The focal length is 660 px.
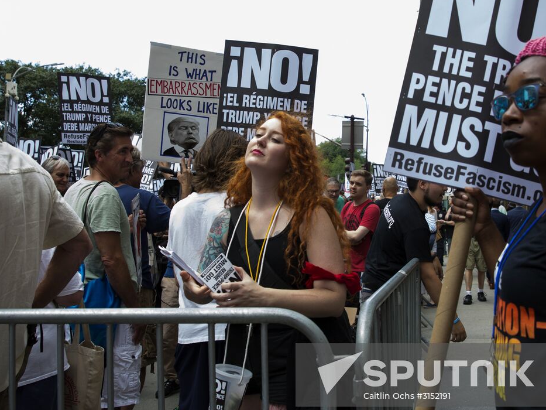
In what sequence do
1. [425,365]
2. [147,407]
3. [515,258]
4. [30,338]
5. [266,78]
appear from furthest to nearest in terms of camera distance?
[266,78], [147,407], [30,338], [425,365], [515,258]

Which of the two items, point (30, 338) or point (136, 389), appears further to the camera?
point (136, 389)

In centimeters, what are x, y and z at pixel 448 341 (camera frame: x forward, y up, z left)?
(245, -50, -64)

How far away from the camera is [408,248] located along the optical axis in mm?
5007

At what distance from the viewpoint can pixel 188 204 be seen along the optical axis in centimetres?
401

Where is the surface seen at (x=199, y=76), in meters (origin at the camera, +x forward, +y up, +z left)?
(7.73, 1.51, 0.86)

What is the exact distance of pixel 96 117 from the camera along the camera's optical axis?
1149 cm

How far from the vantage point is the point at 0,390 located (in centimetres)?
273

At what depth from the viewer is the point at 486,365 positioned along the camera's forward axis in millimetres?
2902

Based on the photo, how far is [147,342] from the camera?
5.34 meters

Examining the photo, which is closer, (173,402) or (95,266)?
(95,266)

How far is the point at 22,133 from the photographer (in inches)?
2338

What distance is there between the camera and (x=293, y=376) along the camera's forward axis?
2.60m

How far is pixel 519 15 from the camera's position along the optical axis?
285 centimetres

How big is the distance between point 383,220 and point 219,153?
5.81ft

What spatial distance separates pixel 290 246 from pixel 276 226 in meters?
0.15

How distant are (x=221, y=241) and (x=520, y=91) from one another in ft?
5.47

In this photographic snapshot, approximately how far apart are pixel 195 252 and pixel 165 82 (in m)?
4.08

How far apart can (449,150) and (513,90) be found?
95 centimetres

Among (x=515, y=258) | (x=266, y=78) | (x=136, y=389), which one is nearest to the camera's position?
(x=515, y=258)

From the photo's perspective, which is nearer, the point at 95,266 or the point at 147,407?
the point at 95,266

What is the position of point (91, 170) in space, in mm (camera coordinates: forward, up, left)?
(4604, 239, 1266)

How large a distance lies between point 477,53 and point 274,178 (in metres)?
1.05
